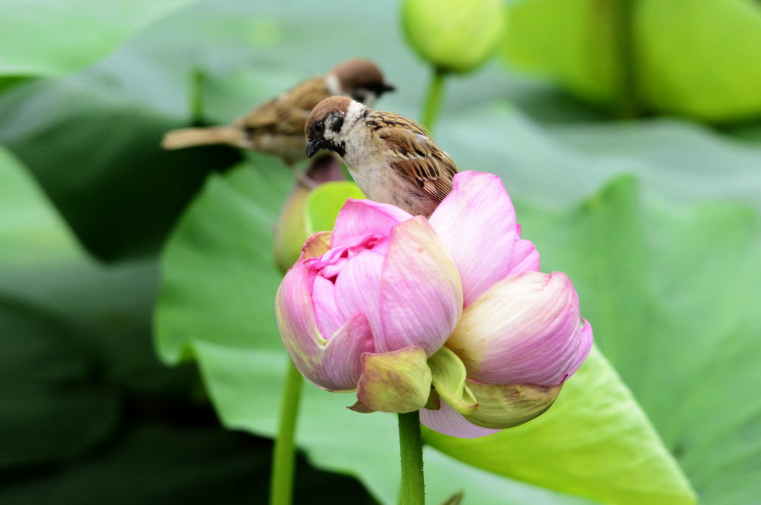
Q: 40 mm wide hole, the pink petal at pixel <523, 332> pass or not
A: no
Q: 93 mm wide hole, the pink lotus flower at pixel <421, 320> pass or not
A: no
